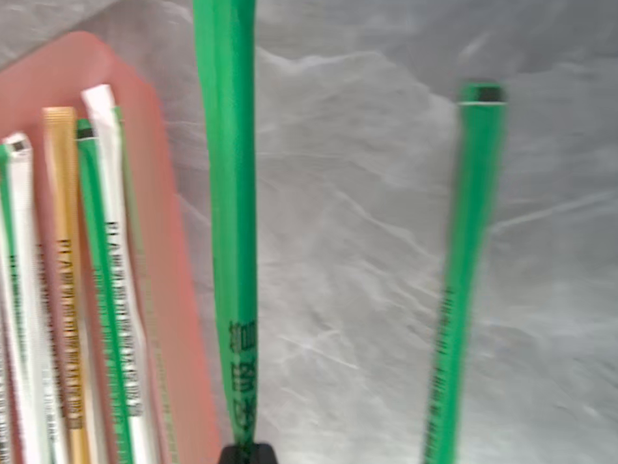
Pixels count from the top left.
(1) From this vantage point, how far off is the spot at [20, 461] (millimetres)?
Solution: 232 mm.
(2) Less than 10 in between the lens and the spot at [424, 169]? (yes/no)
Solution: Yes.
